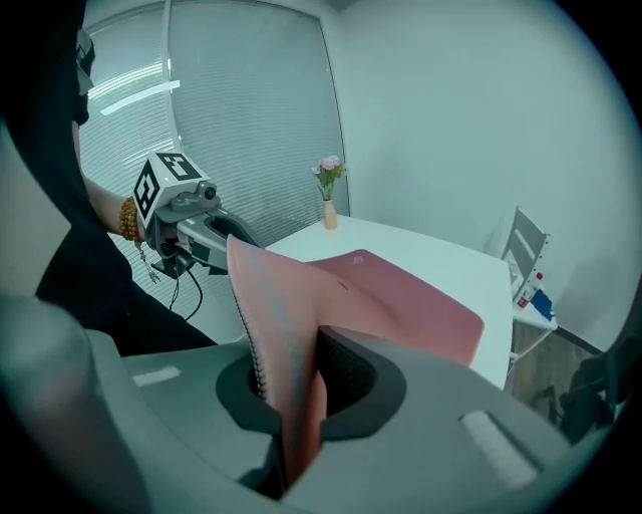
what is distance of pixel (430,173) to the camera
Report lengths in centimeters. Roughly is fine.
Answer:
roughly 85 cm
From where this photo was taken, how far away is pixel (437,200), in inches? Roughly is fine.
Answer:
roughly 36 in
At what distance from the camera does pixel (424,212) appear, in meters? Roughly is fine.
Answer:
roughly 0.99 m
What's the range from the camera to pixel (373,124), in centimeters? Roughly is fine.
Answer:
roughly 91 cm
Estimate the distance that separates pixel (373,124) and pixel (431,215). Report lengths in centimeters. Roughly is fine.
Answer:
roughly 81 cm
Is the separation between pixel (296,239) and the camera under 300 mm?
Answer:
no
